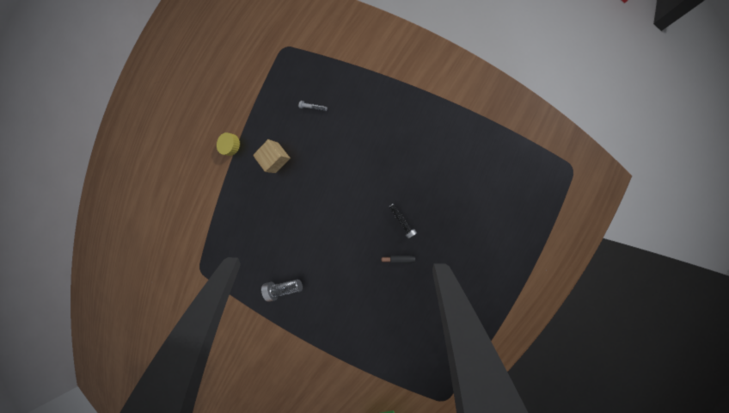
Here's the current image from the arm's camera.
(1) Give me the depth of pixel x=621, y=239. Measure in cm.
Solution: Around 103.1 cm.
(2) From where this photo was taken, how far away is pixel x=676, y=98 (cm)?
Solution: Around 89.3 cm.
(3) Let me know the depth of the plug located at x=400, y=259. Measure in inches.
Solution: Around 12.8 in.
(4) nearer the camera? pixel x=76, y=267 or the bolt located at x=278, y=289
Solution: The bolt located at x=278, y=289.
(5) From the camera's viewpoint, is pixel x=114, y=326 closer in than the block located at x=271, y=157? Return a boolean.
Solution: False
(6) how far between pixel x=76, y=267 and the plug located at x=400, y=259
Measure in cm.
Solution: Around 81.1 cm.
